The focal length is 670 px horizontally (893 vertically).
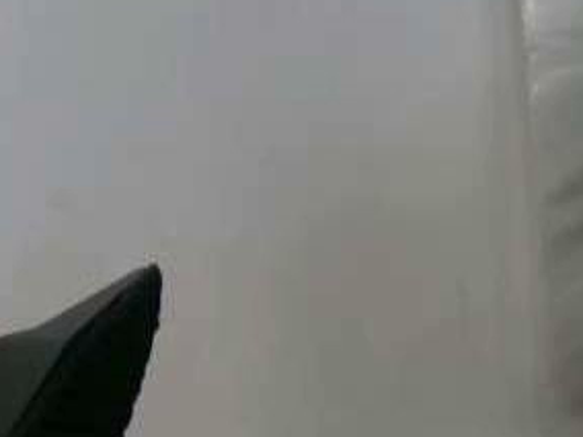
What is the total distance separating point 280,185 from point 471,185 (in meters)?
0.13

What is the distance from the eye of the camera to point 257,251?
0.46 meters

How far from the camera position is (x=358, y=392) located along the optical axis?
1.567ft

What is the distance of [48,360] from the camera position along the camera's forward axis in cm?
9.7

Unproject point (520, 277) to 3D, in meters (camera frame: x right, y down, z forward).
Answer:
(0.167, 0.032, 0.469)

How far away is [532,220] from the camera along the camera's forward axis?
0.45 m

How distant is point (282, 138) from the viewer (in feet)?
1.46

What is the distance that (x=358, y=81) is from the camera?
44.1 centimetres

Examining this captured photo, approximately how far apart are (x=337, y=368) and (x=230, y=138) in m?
0.14

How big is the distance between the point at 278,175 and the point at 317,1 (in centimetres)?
8.7

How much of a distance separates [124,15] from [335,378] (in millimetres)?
227

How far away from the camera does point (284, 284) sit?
46.1cm

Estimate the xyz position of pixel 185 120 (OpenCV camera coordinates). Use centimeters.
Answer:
(-6.5, -4.6, 43.9)

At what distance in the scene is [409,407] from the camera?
1.581 feet

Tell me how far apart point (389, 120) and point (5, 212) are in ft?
0.82

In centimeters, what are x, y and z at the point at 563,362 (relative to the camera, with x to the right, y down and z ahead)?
(19.7, 7.8, 45.9)

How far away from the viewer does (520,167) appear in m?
0.45

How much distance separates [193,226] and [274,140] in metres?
0.07
